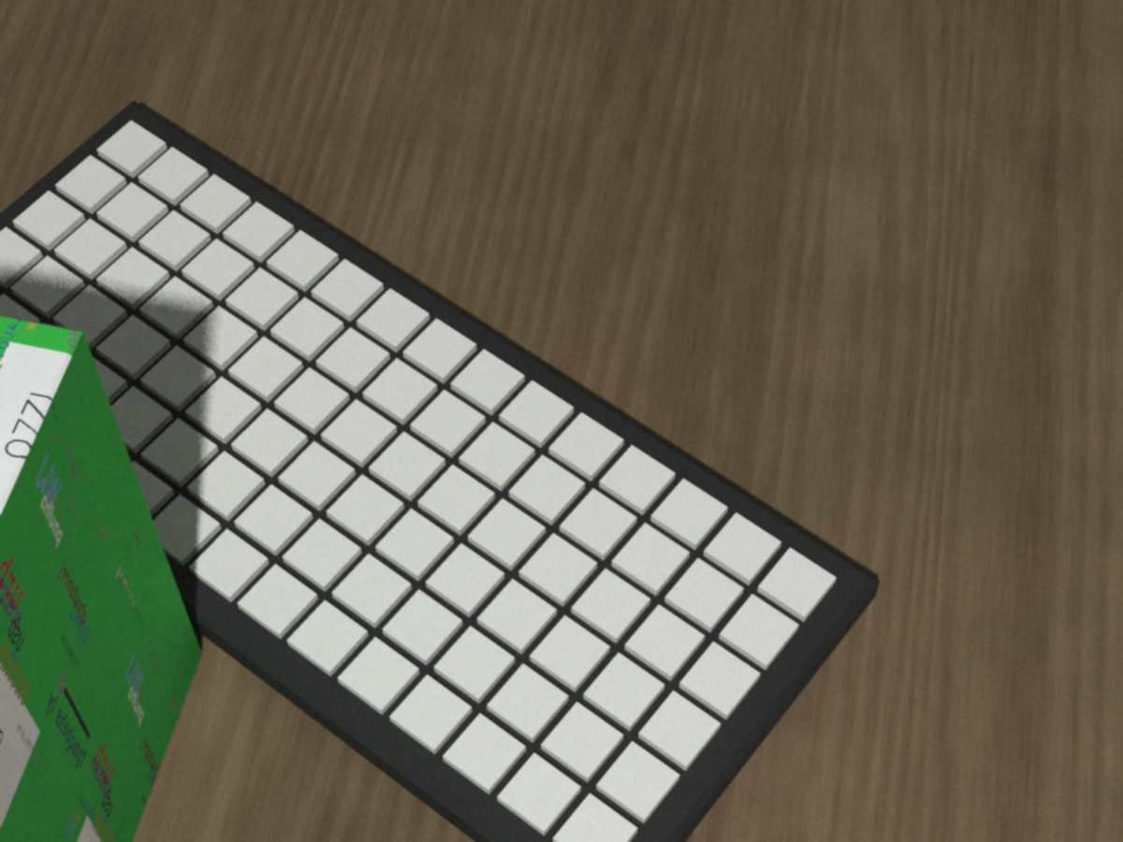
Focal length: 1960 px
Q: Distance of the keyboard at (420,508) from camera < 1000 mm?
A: yes
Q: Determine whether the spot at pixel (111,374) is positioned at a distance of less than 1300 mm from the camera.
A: yes
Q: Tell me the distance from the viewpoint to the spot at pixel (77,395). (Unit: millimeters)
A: approximately 435 mm
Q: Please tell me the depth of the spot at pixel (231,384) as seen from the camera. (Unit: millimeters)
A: approximately 598 mm
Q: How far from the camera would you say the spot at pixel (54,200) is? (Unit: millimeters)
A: approximately 637 mm
